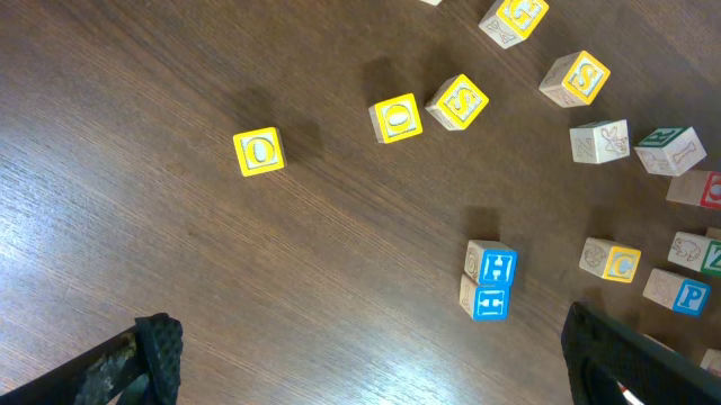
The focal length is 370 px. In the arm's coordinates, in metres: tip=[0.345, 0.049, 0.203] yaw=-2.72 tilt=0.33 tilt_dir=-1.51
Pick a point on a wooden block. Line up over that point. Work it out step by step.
Wooden block: at (577, 77)
Spot straight below the gripper: (329, 206)
Offset right in the picture ≈ 0.190 m
Offset up in the picture ≈ 0.104 m
Picture right, in the arm's axes = (cos(yaw), sin(yaw)) = (cos(-2.72), sin(-2.72)) = (-0.912, -0.409)
Picture up, in the arm's axes = (-sin(yaw), cos(yaw)) = (0.409, -0.912)
Move = offset right × picture right + offset up × picture up = 0.190 × (-0.912, -0.409) + 0.104 × (0.409, -0.912) = (-0.131, -0.173) m
Target = tip + move = (0.345, 0.049) + (-0.131, -0.173) = (0.214, -0.124) m
Distance to move = √((-0.131)² + (-0.173)²) = 0.217 m
Lined up to begin with (within 0.02 m)? 0.217 ≥ 0.02, so no
